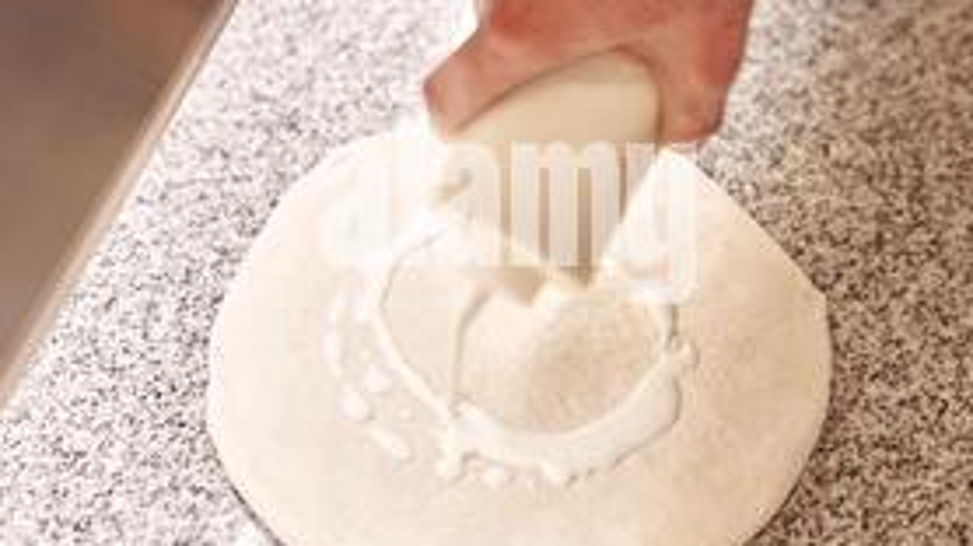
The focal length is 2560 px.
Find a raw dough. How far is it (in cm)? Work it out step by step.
Location: (516, 376)
Edge pixels: (215, 383), (817, 425)
Span in pixels = √((817 - 215)² + (425 - 383)²) = 603 px
Real span ≈ 26.0 cm
Depth = focal length · real span / span in pixels = 2560 · 26.0 / 603 = 110.4 cm
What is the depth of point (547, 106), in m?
0.936
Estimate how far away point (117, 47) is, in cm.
83.3
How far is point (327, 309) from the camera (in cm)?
114.4
